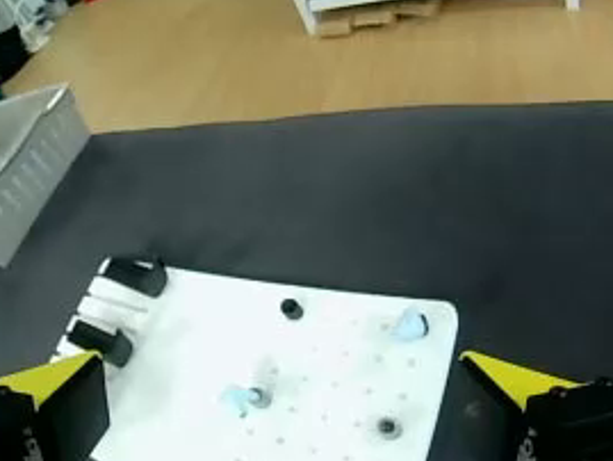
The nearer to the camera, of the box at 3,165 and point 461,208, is point 461,208.
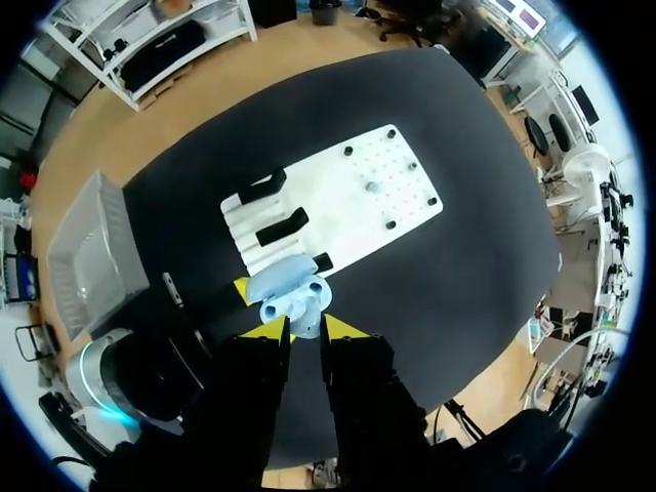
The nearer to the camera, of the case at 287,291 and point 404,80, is the case at 287,291.
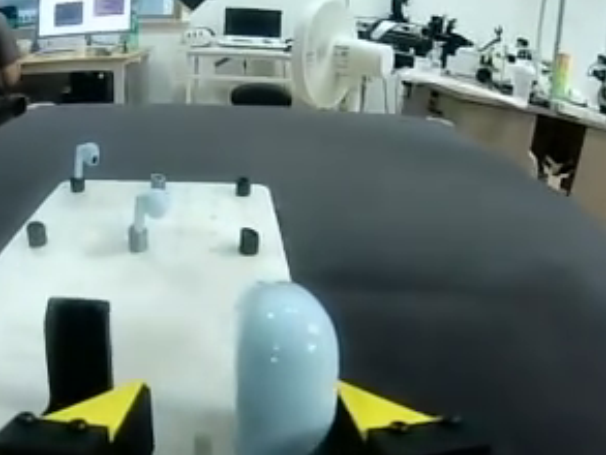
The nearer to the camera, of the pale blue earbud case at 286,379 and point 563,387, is the pale blue earbud case at 286,379.
